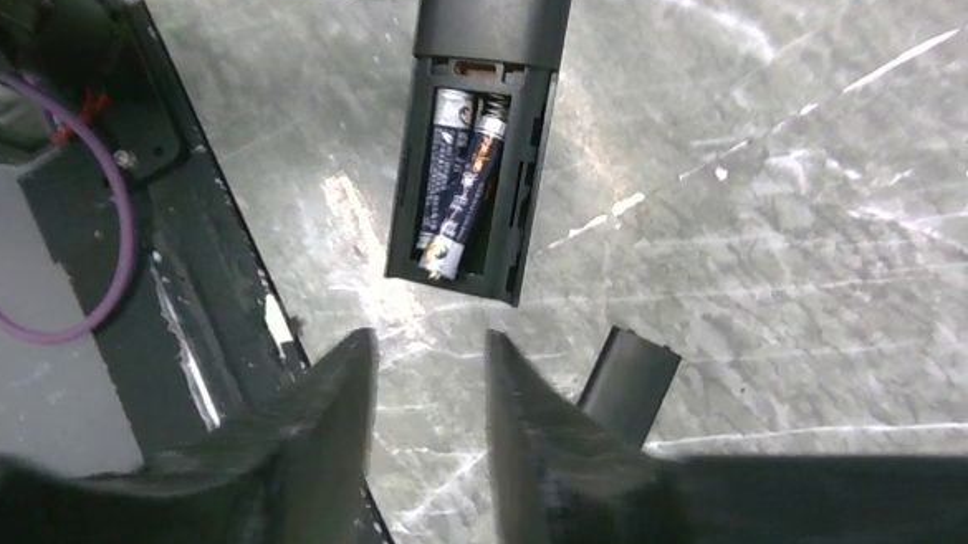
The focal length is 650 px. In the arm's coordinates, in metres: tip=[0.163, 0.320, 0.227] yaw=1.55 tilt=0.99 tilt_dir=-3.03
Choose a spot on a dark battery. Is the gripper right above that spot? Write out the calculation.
Dark battery: pixel (444, 253)
Spot straight below the gripper: (520, 338)
Error right in the image ≈ 0.001 m
Error up in the image ≈ 0.024 m
Image right, in the arm's axes = (cos(yaw), sin(yaw)) = (cos(1.55), sin(1.55)) = (0.021, 1.000)
Image up, in the arm's axes = (-sin(yaw), cos(yaw)) = (-1.000, 0.021)
Move = error right × image right + error up × image up = 0.001 × (0.021, 1.000) + 0.024 × (-1.000, 0.021) = (-0.024, 0.002) m
Target = tip + move = (0.163, 0.320) + (-0.024, 0.002) = (0.139, 0.322) m
Distance to move = √((-0.024)² + 0.002²) = 0.024 m
Lined up (within 0.02 m)? 0.024 ≥ 0.02, so no
